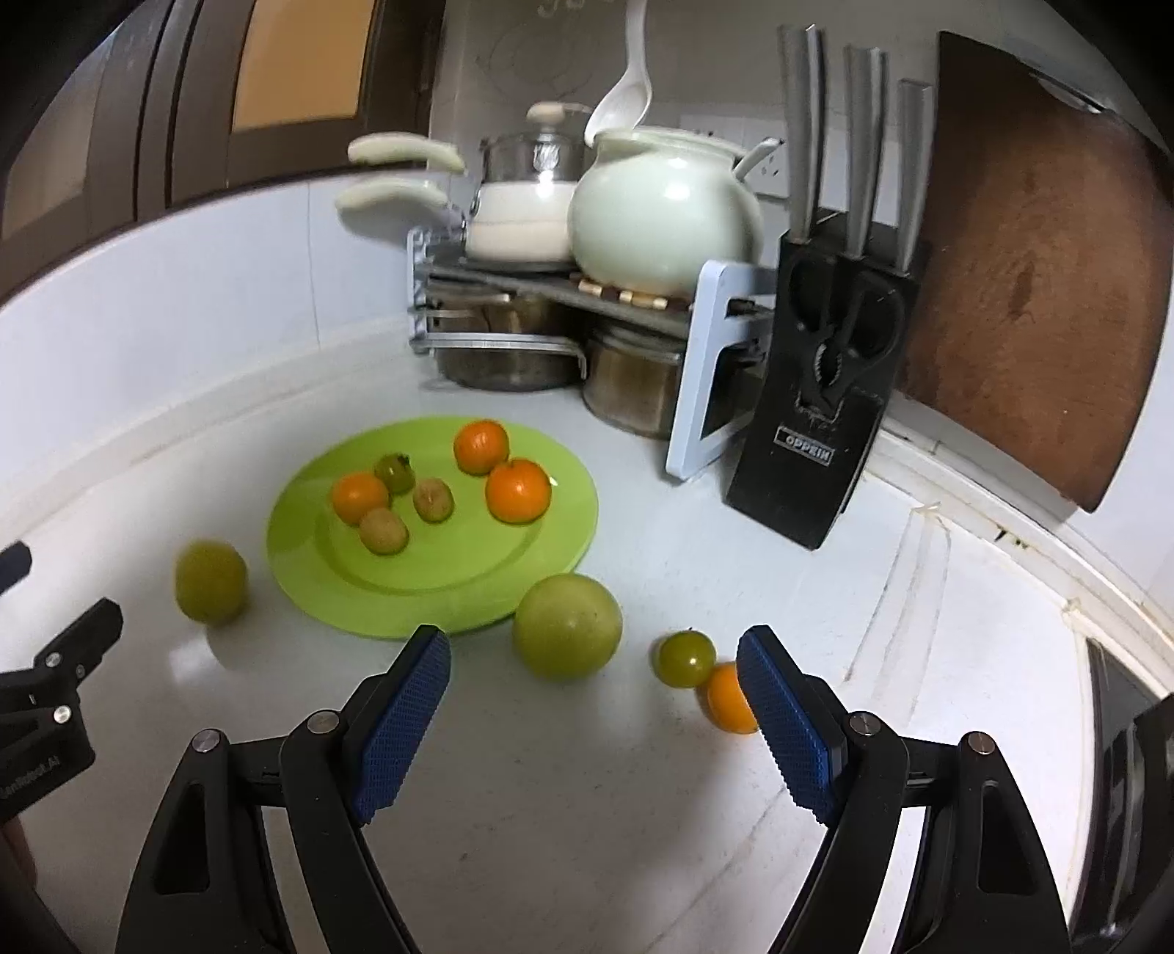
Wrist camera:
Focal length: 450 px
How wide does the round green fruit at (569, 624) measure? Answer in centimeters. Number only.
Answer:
4.7
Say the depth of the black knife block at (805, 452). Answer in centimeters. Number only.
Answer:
27.4
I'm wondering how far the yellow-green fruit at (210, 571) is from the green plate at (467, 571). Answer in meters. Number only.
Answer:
0.151
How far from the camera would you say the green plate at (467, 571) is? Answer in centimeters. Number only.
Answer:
24.6
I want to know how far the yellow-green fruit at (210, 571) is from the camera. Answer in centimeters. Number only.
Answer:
17.6
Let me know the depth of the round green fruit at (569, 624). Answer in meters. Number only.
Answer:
0.182
